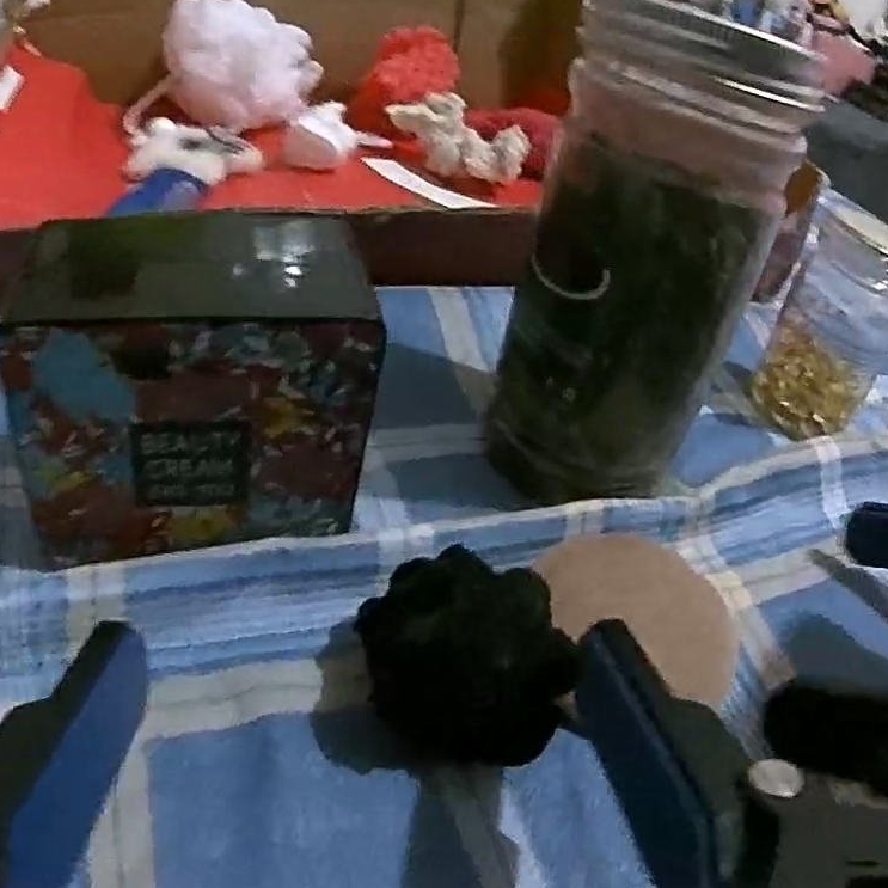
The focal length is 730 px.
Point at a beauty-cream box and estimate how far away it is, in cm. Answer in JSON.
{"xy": [189, 399], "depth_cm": 12.7}
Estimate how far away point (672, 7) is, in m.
0.114
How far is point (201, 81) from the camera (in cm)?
33.9
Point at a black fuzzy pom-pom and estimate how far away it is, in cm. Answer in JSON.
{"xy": [466, 666], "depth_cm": 11.9}
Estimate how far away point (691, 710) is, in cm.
8.6
